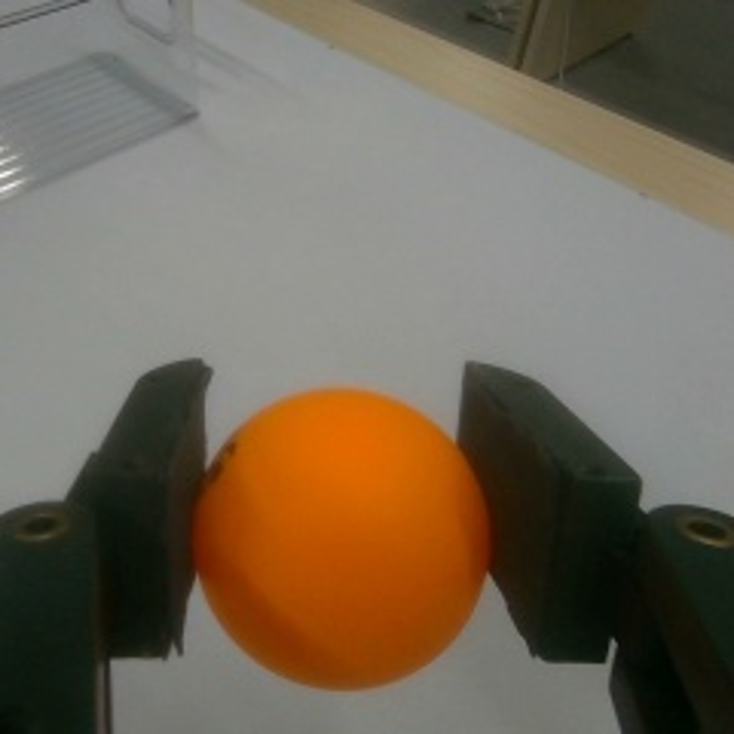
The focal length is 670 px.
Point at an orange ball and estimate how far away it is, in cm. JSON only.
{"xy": [341, 512], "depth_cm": 7.5}
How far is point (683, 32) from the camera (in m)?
1.890
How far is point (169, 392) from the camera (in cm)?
9.0
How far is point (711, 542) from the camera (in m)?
0.063
